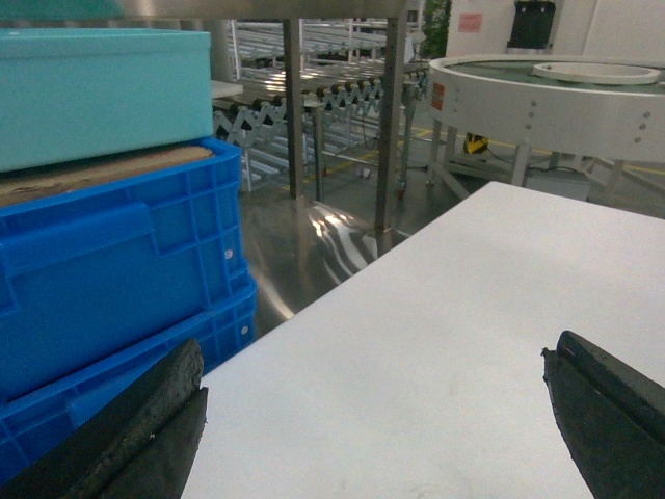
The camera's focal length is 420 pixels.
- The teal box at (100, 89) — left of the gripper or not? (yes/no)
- Yes.
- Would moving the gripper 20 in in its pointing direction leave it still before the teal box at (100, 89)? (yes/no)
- No.
